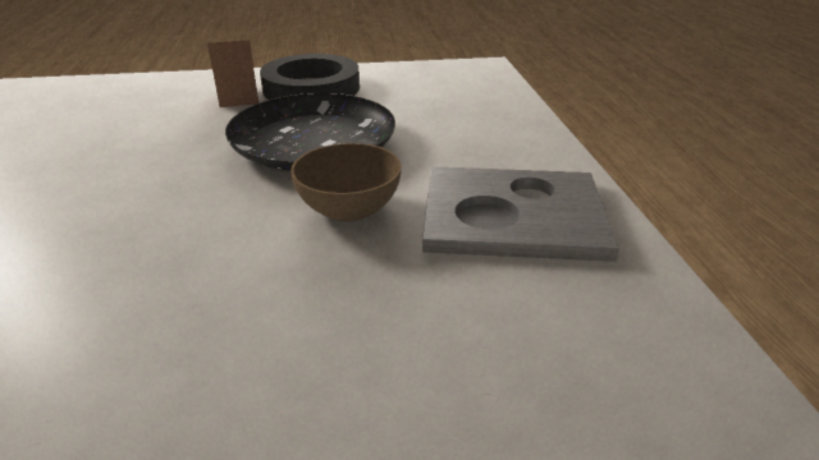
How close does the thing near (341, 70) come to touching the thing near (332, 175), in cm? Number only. 17.9
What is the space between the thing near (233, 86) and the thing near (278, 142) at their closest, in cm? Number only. 4.8
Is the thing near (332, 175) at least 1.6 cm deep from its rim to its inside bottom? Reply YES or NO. YES
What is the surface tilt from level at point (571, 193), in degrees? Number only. 0
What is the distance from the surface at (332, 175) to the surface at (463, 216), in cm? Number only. 11.7
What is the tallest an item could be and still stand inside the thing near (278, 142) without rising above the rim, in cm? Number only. 1.8
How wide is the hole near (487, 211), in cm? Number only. 4.9
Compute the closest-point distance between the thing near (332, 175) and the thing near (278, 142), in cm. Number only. 0.7
